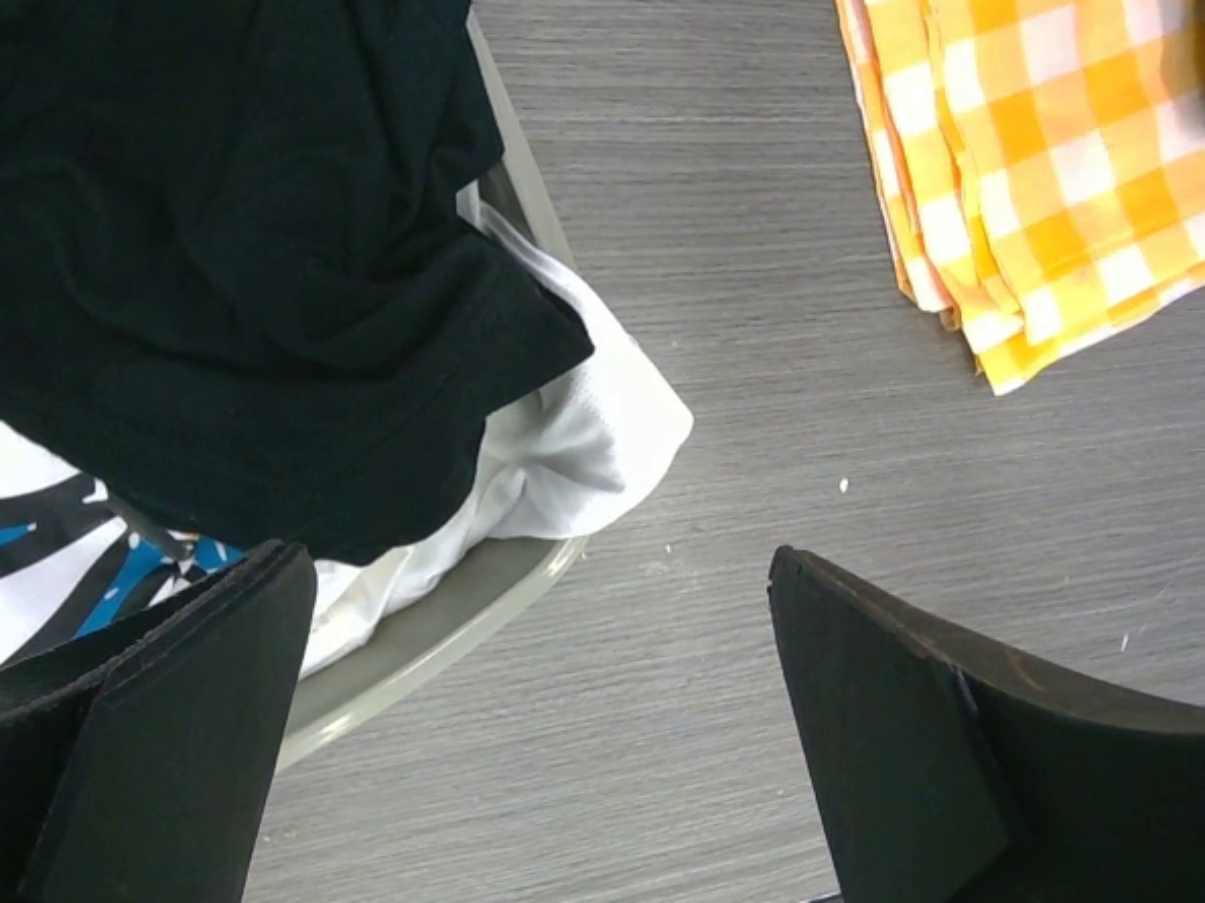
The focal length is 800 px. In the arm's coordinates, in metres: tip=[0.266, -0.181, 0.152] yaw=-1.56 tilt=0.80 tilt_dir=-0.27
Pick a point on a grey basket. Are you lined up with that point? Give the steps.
Grey basket: at (500, 581)
Where the gripper would land if lowered vertically: (475, 509)
Error right in the image ≈ 0.012 m
Error up in the image ≈ -0.025 m
Image right, in the arm's axes = (cos(yaw), sin(yaw)) = (cos(-1.56), sin(-1.56)) = (0.011, -1.000)
Image up, in the arm's axes = (-sin(yaw), cos(yaw)) = (1.000, 0.011)
Move = error right * image right + error up * image up = 0.012 * (0.011, -1.000) + (-0.025) * (1.000, 0.011) = (-0.025, -0.012) m
New position = tip + move = (0.266, -0.181) + (-0.025, -0.012) = (0.241, -0.193) m
Distance to move = sqrt((-0.025)^2 + (-0.012)^2) = 0.028 m
Lined up (within 0.02 m)? 0.028 >= 0.02, so no
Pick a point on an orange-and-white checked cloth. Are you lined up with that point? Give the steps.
Orange-and-white checked cloth: at (1031, 104)
Where the gripper would land if lowered vertically: (475, 509)
Error right in the image ≈ 0.236 m
Error up in the image ≈ 0.143 m
Image right, in the arm's axes = (cos(yaw), sin(yaw)) = (cos(-1.56), sin(-1.56)) = (0.011, -1.000)
Image up, in the arm's axes = (-sin(yaw), cos(yaw)) = (1.000, 0.011)
Move = error right * image right + error up * image up = 0.236 * (0.011, -1.000) + 0.143 * (1.000, 0.011) = (0.146, -0.234) m
New position = tip + move = (0.266, -0.181) + (0.146, -0.234) = (0.412, -0.415) m
Distance to move = sqrt(0.146^2 + (-0.234)^2) = 0.276 m
Lined up (within 0.02 m)? 0.276 >= 0.02, so no
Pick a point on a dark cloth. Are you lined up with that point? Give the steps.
Dark cloth: at (197, 266)
Where the gripper would land if lowered vertically: (475, 509)
Error right in the image ≈ -0.064 m
Error up in the image ≈ 0.060 m
Image right, in the arm's axes = (cos(yaw), sin(yaw)) = (cos(-1.56), sin(-1.56)) = (0.011, -1.000)
Image up, in the arm's axes = (-sin(yaw), cos(yaw)) = (1.000, 0.011)
Move = error right * image right + error up * image up = -0.064 * (0.011, -1.000) + 0.060 * (1.000, 0.011) = (0.059, 0.065) m
New position = tip + move = (0.266, -0.181) + (0.059, 0.065) = (0.325, -0.116) m
Distance to move = sqrt(0.059^2 + 0.065^2) = 0.088 m
Lined up (within 0.02 m)? 0.088 >= 0.02, so no
